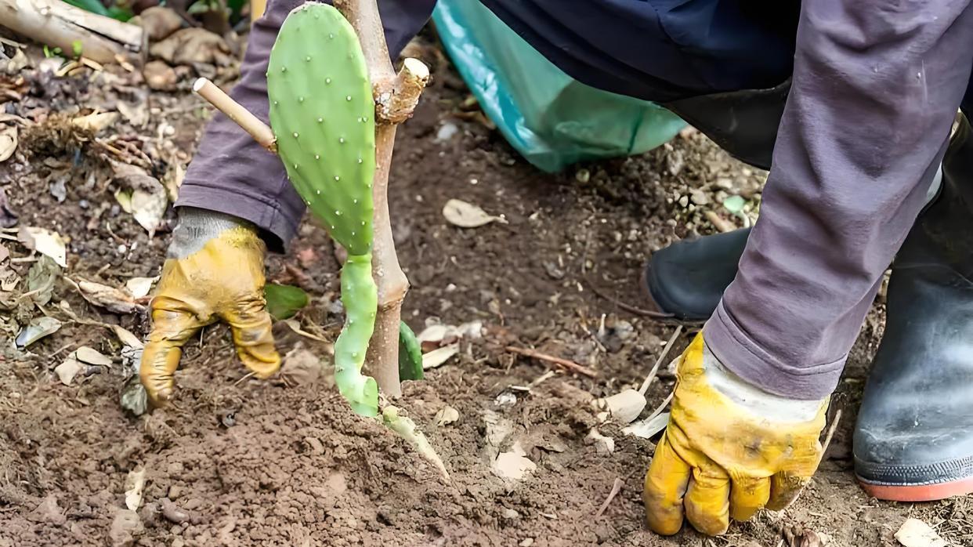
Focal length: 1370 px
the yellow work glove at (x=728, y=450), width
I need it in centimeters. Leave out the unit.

11.9

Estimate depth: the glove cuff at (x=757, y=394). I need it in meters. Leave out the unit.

0.982

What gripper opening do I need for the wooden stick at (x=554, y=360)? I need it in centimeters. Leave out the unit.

0.6

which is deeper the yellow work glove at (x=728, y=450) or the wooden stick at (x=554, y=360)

wooden stick

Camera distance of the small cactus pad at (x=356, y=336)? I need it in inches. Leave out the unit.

40.3

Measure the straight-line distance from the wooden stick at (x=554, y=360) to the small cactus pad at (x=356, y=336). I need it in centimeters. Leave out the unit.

31.3

